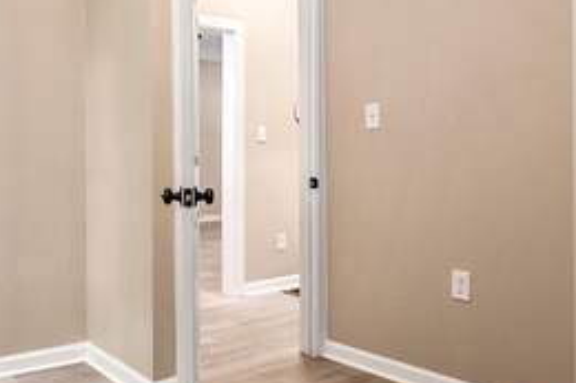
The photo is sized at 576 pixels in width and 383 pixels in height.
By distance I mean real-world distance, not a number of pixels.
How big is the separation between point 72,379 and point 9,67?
148 cm

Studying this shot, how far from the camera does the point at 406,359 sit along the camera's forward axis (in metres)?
2.72

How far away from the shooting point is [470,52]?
2.47 m

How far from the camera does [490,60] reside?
2417 mm

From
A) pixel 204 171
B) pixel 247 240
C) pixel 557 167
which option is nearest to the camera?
pixel 557 167

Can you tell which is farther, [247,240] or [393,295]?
[247,240]

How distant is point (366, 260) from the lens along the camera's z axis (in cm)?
287

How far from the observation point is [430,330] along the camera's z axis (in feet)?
8.64

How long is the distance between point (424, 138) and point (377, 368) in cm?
110

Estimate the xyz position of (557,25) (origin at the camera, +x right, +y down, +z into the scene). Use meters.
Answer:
(0.94, -0.60, 2.25)

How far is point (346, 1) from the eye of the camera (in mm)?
2881

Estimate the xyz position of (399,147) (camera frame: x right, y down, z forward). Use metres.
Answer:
(0.47, -0.20, 2.71)

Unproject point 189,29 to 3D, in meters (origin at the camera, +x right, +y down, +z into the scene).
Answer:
(-0.30, -0.47, 1.61)

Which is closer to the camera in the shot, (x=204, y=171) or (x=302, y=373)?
(x=302, y=373)

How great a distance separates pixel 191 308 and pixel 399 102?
4.95ft

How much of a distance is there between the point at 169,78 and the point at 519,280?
1.61 m

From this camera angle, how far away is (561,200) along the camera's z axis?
7.47ft

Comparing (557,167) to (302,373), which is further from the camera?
(302,373)

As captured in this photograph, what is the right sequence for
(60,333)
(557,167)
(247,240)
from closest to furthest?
1. (557,167)
2. (60,333)
3. (247,240)

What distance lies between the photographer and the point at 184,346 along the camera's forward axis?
1.62 metres

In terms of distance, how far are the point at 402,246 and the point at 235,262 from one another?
72.6 inches

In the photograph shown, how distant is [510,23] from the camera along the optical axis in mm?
2361

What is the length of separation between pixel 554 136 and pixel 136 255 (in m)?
1.71
